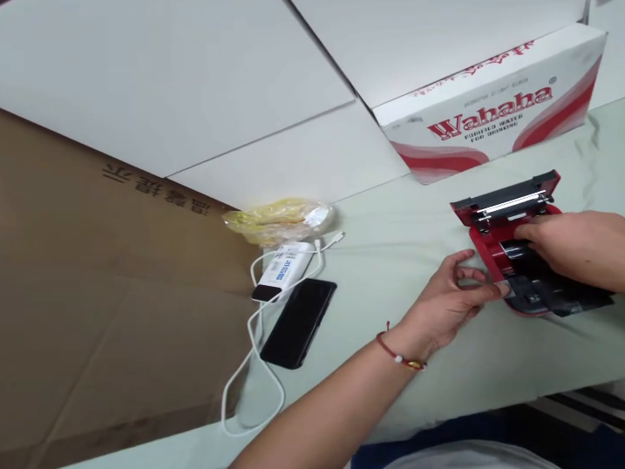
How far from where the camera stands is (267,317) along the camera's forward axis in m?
0.56

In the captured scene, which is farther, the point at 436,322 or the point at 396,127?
the point at 396,127

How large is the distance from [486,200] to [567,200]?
213 millimetres

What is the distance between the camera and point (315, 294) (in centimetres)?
52.5

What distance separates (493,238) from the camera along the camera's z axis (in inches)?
12.39

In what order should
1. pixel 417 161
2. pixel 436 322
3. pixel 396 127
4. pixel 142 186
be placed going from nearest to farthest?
pixel 436 322 → pixel 396 127 → pixel 417 161 → pixel 142 186

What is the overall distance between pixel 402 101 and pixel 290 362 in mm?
547

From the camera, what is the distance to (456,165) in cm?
44.6

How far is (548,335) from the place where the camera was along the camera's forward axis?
262 millimetres

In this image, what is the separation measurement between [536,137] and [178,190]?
0.64m

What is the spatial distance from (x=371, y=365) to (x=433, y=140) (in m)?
0.40

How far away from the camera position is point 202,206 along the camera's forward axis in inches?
23.94

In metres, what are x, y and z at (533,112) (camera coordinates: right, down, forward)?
(0.325, -0.253, 0.324)

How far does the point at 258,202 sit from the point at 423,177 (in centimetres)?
33.1

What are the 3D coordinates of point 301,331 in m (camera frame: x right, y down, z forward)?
(-0.011, 0.206, 0.502)

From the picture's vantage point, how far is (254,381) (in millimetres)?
515

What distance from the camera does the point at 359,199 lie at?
59.8 centimetres

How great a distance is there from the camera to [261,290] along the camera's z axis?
574mm

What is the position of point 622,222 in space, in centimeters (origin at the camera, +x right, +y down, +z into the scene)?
(25.4, -1.0, 15.8)

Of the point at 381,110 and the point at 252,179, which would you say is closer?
the point at 381,110

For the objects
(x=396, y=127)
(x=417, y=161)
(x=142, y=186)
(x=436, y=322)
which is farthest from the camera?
(x=142, y=186)

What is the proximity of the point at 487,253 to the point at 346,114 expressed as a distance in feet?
1.12
